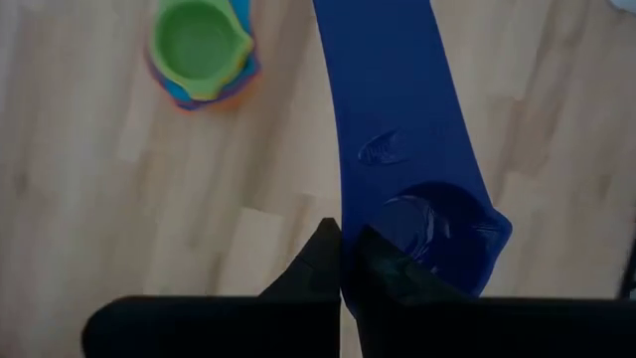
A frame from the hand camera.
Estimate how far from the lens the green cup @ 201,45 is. 9.3 in
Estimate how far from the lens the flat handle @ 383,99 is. 4.2 in
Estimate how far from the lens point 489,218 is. 4.4 in
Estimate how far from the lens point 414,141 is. 4.3 in
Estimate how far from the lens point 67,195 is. 11.1 in
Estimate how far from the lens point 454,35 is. 13.2 in
